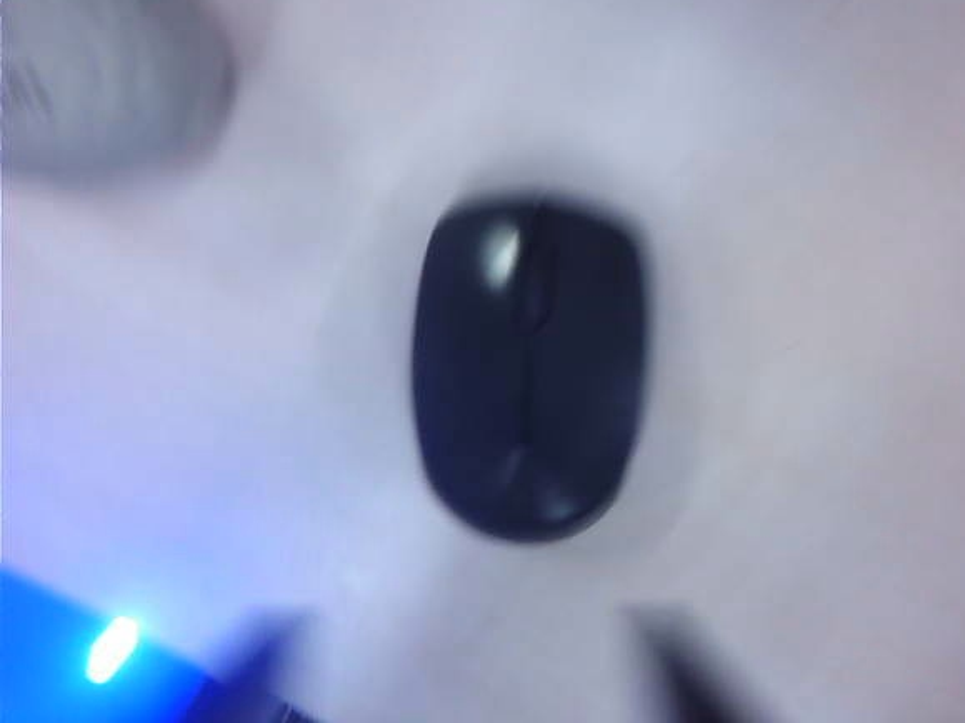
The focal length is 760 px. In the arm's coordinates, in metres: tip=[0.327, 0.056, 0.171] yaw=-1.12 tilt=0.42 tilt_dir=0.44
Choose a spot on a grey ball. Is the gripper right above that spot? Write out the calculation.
Grey ball: at (117, 55)
Where the gripper would land: (513, 410)
Error right in the picture ≈ -0.088 m
Error up in the picture ≈ 0.085 m
Picture right, in the arm's axes = (cos(yaw), sin(yaw)) = (cos(-1.12), sin(-1.12)) = (0.436, -0.900)
Picture up, in the arm's axes = (-sin(yaw), cos(yaw)) = (0.900, 0.436)
Move = error right * picture right + error up * picture up = -0.088 * (0.436, -0.900) + 0.085 * (0.900, 0.436) = (0.038, 0.116) m
Target = tip + move = (0.327, 0.056) + (0.038, 0.116) = (0.365, 0.172) m
Distance to move = sqrt(0.038^2 + 0.116^2) = 0.122 m
Lined up (within 0.02 m)? 0.122 >= 0.02, so no
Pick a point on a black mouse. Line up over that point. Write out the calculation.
Black mouse: at (530, 319)
Where the gripper would land: (513, 410)
Error right in the picture ≈ 0.005 m
Error up in the picture ≈ 0.024 m
Picture right, in the arm's axes = (cos(yaw), sin(yaw)) = (cos(-1.12), sin(-1.12)) = (0.436, -0.900)
Picture up, in the arm's axes = (-sin(yaw), cos(yaw)) = (0.900, 0.436)
Move = error right * picture right + error up * picture up = 0.005 * (0.436, -0.900) + 0.024 * (0.900, 0.436) = (0.024, 0.006) m
Target = tip + move = (0.327, 0.056) + (0.024, 0.006) = (0.351, 0.062) m
Distance to move = sqrt(0.024^2 + 0.006^2) = 0.025 m
Lined up to begin with (within 0.02 m)? 0.025 >= 0.02, so no
